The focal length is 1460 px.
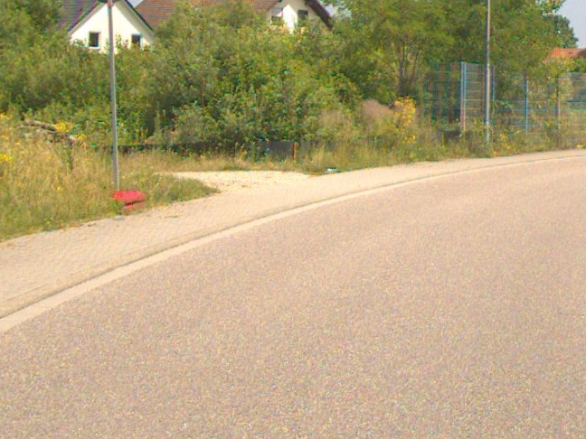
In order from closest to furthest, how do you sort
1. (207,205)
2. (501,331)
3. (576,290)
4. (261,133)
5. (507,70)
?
(501,331) → (576,290) → (207,205) → (261,133) → (507,70)

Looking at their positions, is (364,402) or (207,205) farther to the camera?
(207,205)

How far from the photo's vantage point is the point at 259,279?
1162 cm

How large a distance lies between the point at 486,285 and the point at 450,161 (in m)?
19.3

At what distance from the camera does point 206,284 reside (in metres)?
11.3

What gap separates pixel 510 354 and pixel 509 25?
26.3 meters

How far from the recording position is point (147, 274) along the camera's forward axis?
1186cm

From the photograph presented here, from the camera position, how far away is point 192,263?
12697mm

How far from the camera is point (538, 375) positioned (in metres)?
7.87

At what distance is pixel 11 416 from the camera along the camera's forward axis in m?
6.86

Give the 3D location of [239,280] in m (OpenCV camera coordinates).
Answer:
(-0.41, 0.44, 11.59)

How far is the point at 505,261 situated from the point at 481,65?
73.3 ft

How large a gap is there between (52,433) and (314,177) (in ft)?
58.2

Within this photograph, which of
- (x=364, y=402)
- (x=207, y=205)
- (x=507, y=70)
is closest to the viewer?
(x=364, y=402)

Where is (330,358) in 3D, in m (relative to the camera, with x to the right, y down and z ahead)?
(0.22, 0.75, 8.42)

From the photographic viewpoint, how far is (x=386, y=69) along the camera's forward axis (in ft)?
120

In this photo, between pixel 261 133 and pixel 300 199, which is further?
pixel 261 133

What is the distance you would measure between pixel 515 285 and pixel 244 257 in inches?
107

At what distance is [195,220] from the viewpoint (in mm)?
16213

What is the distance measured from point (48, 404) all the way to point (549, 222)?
36.3ft

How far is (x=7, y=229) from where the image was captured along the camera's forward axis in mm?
13986

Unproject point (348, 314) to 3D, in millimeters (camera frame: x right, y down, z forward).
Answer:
(375, 606, 9926)

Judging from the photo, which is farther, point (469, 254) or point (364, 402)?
point (469, 254)
